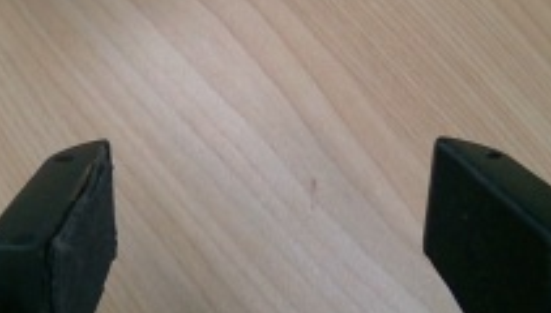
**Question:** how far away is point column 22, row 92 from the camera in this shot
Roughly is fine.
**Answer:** 160 millimetres, roughly.

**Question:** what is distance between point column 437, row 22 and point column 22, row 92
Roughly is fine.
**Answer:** They're about 149 millimetres apart.

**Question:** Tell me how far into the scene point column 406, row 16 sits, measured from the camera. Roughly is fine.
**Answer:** I'd say 213 millimetres.

